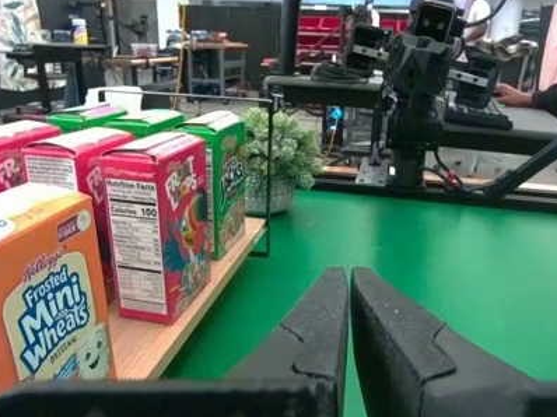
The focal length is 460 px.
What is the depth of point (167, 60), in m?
4.792
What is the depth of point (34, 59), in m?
3.779
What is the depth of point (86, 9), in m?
3.931
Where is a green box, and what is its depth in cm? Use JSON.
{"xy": [217, 126], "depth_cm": 38.7}
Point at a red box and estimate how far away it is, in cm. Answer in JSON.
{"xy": [156, 175], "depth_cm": 27.8}
